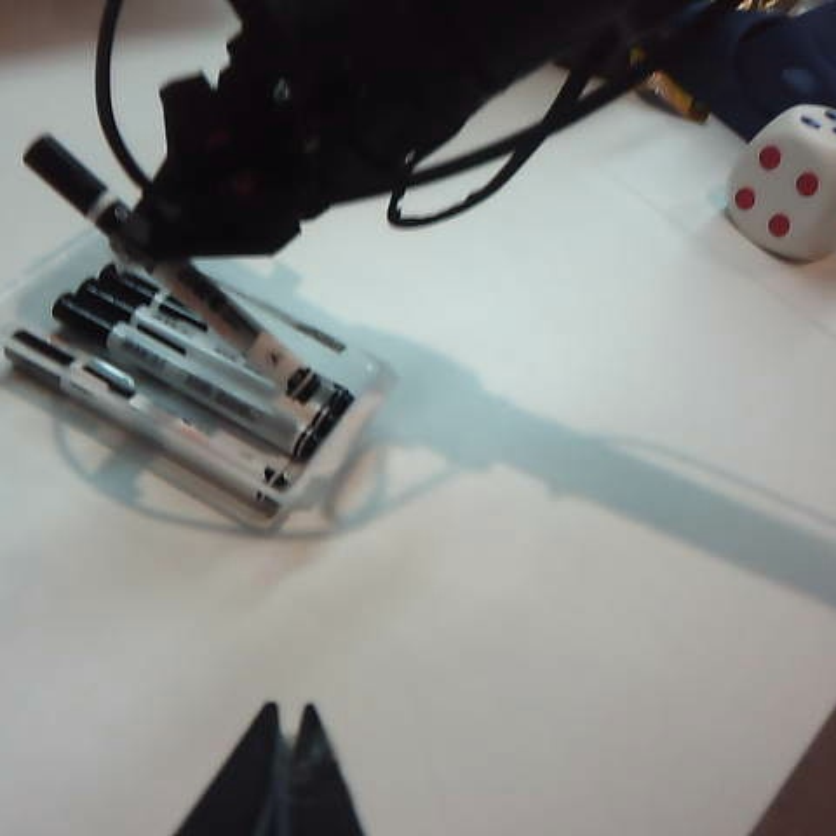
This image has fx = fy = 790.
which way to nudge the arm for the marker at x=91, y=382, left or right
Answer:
Left.
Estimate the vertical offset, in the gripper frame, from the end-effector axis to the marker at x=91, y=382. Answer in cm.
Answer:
Down by 7.7 centimetres.
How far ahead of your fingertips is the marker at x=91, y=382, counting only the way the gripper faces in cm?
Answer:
25.1 centimetres.
